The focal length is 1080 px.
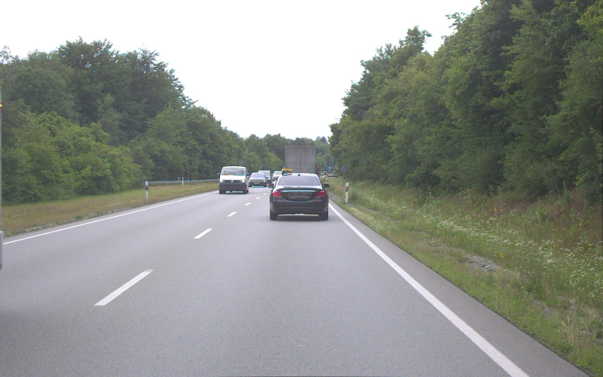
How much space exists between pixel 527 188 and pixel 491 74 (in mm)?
6234

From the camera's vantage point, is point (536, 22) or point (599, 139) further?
point (536, 22)

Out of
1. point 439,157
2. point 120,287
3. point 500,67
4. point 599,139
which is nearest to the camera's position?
point 120,287

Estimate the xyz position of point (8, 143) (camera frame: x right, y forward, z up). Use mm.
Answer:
(-3079, 11400, 430)

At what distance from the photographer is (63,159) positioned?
74649 millimetres

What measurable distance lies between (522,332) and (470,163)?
29687 millimetres

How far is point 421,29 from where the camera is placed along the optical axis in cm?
7879

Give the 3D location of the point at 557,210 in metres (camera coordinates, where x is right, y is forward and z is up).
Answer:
(6.78, 28.29, -0.66)

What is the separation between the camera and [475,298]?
1299 centimetres

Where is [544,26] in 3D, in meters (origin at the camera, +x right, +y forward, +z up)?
(7.46, 32.76, 4.79)

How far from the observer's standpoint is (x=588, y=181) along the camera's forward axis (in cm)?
2908

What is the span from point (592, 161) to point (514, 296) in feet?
42.1

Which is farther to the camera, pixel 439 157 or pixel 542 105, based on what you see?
pixel 439 157

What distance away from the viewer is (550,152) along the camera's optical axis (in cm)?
3074

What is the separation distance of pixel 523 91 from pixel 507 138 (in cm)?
163

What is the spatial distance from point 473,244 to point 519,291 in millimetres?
10651

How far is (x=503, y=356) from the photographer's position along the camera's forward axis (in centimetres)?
892

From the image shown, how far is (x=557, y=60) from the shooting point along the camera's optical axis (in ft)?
97.4

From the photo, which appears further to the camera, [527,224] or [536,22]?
[536,22]

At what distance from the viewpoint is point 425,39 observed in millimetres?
79379

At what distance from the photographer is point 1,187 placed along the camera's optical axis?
11.2 meters

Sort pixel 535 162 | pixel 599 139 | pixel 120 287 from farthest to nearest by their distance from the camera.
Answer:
pixel 535 162 > pixel 599 139 > pixel 120 287

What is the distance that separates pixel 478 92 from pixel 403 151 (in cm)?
3194
